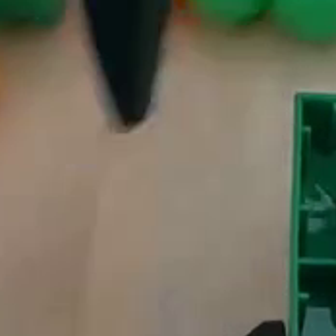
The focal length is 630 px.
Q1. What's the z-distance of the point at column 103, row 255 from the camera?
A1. 7.2 in.

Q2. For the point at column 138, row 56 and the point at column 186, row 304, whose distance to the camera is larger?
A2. The point at column 186, row 304.

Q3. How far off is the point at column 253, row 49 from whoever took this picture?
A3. 8.6 in.

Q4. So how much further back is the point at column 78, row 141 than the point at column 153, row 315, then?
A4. 1.6 in.

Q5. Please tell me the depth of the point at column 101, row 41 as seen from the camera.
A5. 4.0 in.

